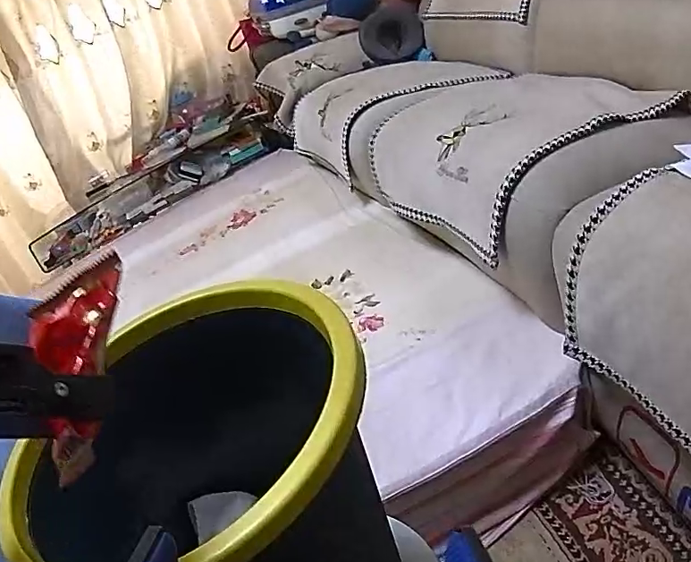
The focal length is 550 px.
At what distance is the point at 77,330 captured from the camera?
0.232m

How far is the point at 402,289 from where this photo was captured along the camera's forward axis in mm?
1212

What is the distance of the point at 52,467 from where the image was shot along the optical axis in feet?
1.035

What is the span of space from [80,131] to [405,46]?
1728mm

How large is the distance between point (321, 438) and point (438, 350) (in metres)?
0.789

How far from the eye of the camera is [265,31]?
232.5 cm

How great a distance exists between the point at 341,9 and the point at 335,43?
0.599 ft

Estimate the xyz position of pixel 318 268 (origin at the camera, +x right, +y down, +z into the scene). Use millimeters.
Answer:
(-69, -32, 1425)

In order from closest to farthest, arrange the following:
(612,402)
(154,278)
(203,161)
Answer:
1. (612,402)
2. (154,278)
3. (203,161)

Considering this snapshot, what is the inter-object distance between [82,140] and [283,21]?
50.13 inches

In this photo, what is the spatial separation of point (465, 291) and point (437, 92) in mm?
647

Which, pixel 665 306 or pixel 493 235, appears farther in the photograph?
pixel 493 235

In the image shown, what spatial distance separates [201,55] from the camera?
2703 millimetres

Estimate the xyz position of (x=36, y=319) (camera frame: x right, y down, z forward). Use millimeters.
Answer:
(-148, 13, 234)

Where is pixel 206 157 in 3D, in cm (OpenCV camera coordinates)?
(-64.7, -60.9, 254.8)

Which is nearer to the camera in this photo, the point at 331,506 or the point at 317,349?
the point at 331,506

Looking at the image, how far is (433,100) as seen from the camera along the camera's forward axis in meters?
1.318

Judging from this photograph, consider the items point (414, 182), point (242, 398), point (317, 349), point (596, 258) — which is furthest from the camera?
point (414, 182)

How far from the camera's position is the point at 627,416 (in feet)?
2.512

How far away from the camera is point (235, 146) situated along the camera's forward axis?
8.394ft

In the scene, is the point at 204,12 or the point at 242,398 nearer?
the point at 242,398

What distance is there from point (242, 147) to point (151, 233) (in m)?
0.619

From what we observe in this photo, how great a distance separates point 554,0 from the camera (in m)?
1.322
